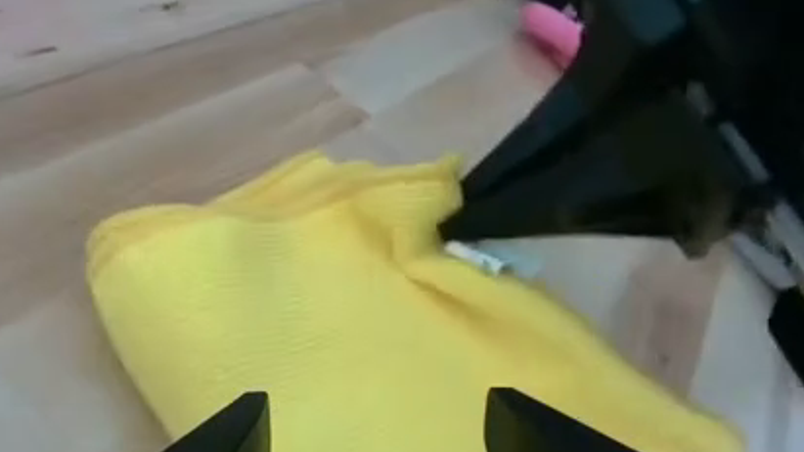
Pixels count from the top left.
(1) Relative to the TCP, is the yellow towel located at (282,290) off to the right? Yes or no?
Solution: no
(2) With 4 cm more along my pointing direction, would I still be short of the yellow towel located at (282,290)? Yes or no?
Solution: yes
